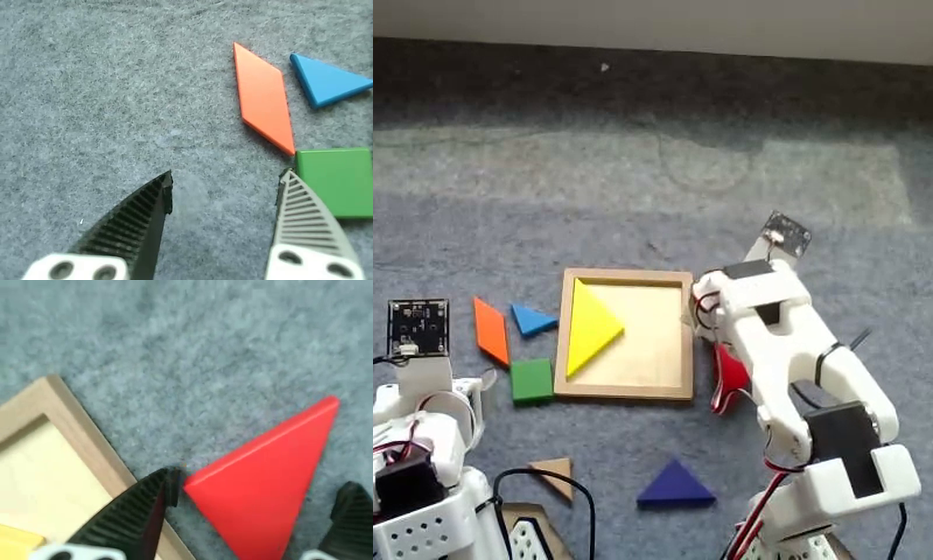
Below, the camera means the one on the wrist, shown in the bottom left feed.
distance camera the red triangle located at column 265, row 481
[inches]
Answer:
4.1 inches.
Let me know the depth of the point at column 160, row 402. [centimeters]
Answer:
10.5 centimeters.
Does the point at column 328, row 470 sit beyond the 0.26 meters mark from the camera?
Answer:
No.
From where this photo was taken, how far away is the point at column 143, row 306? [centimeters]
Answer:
9.3 centimeters.
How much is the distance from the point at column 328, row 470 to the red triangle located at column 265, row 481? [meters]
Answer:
0.028 meters.
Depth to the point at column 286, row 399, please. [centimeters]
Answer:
9.9 centimeters.
